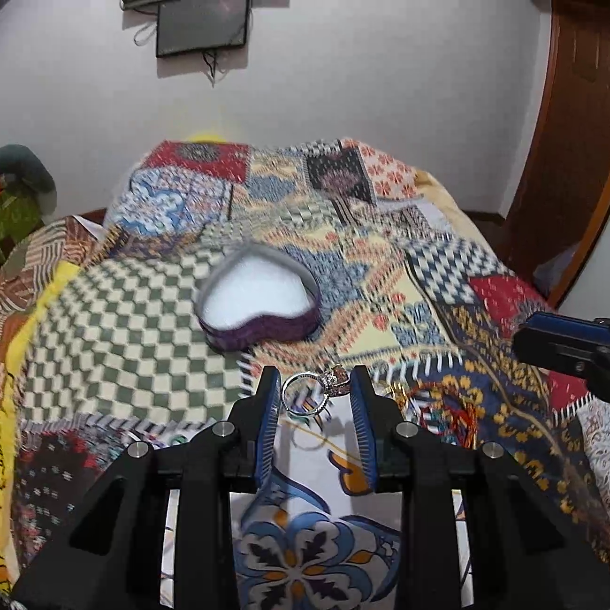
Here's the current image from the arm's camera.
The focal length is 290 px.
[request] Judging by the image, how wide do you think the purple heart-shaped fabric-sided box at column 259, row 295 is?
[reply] Edge to edge, the purple heart-shaped fabric-sided box at column 259, row 295 spans 10.3 centimetres.
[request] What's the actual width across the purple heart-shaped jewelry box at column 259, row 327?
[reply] The span of the purple heart-shaped jewelry box at column 259, row 327 from edge to edge is 10.3 centimetres.
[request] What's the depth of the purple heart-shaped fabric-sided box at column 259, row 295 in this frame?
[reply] Looking through the camera, the purple heart-shaped fabric-sided box at column 259, row 295 is about 23.7 centimetres away.
